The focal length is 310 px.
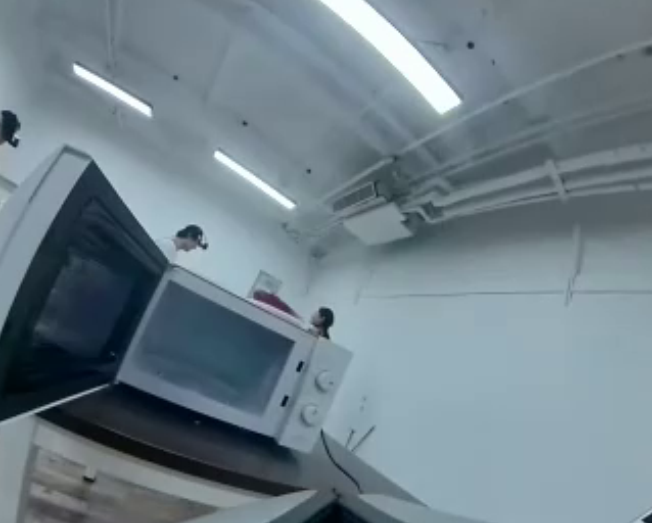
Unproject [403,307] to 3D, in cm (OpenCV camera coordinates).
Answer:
(81.4, 46.6, 315.1)

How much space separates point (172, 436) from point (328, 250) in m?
5.174

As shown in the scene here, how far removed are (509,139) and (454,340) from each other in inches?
72.41

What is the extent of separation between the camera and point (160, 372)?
543 millimetres

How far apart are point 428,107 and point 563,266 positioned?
6.041 ft

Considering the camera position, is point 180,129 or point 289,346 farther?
point 180,129

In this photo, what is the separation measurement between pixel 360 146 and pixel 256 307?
3.326 meters

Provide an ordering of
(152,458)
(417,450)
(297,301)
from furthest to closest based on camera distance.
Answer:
(297,301) > (417,450) > (152,458)

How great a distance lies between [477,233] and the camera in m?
2.984

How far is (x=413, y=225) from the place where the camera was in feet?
11.612

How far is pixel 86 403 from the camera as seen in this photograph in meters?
0.350

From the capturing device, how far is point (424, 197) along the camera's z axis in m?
3.071

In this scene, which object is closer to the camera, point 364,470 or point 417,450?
point 364,470

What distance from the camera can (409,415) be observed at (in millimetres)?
2230

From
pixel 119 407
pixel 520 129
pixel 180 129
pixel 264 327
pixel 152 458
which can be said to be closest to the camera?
pixel 152 458

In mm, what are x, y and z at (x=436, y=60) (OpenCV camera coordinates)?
(865, -1703, 2375)

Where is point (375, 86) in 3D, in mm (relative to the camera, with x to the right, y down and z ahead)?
(439, -1679, 2870)

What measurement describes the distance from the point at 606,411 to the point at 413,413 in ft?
4.612

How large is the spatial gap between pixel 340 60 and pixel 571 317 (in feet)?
9.475

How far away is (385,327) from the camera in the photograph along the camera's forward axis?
124.52 inches

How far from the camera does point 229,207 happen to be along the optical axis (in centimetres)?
509.0

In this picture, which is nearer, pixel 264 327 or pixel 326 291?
pixel 264 327

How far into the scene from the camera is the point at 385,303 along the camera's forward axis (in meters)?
3.431
